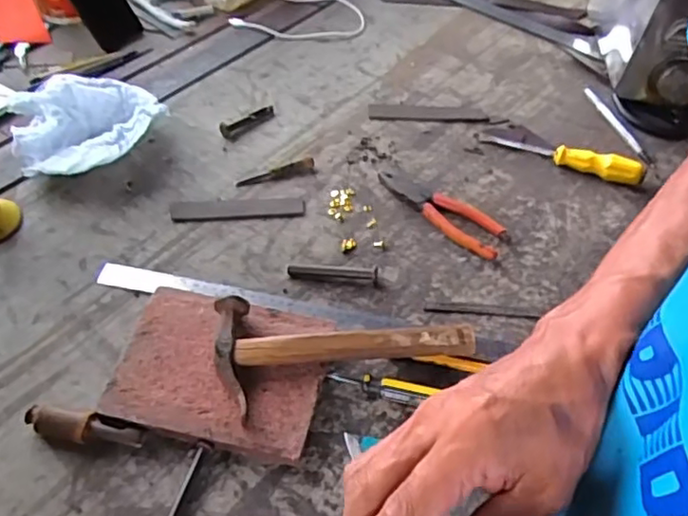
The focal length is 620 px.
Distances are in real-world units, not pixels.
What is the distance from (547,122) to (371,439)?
516 millimetres

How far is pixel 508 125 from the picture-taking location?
0.831 metres

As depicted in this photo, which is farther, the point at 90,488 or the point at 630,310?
the point at 90,488

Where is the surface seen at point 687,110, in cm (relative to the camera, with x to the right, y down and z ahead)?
(47.4, -20.4, 85.9)

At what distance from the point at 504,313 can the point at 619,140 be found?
13.08 inches

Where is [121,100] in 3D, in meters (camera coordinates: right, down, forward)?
(-0.285, -0.203, 0.797)

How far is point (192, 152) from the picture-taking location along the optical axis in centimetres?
77.9

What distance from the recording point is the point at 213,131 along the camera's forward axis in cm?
81.0

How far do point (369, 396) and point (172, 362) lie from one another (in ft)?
0.600

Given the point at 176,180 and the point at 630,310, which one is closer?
the point at 630,310

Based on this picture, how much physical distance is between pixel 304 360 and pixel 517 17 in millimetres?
745

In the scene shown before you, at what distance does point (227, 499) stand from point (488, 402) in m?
0.324

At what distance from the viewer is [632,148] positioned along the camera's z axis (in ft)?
2.617

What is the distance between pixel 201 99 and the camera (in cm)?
85.1

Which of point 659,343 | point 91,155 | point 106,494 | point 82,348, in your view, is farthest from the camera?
point 91,155

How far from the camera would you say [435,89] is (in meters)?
0.876

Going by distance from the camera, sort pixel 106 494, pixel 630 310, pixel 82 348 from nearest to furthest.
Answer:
1. pixel 630 310
2. pixel 106 494
3. pixel 82 348

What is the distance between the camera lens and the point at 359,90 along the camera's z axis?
87.6 cm

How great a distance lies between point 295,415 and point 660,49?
2.133 feet

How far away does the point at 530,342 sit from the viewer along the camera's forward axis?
310 millimetres

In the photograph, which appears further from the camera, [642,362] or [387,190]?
[387,190]

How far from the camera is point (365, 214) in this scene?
2.367 feet

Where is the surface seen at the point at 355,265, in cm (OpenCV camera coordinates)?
(1.2, 0.8, 67.3)
